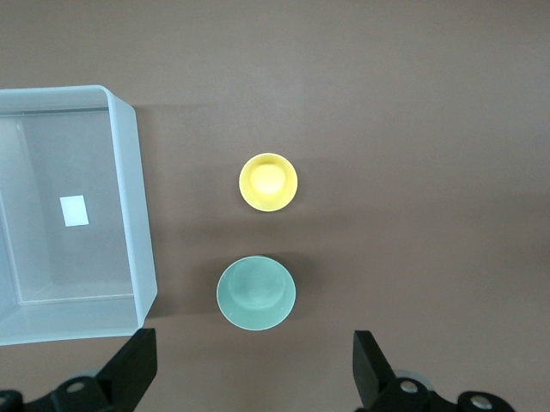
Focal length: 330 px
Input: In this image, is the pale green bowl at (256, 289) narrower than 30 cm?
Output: yes
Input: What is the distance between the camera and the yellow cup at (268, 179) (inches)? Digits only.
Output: 19.9
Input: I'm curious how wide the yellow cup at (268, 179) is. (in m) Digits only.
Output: 0.085
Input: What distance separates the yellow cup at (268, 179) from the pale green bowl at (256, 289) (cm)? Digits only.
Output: 18.5
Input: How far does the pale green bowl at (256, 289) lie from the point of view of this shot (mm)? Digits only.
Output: 552
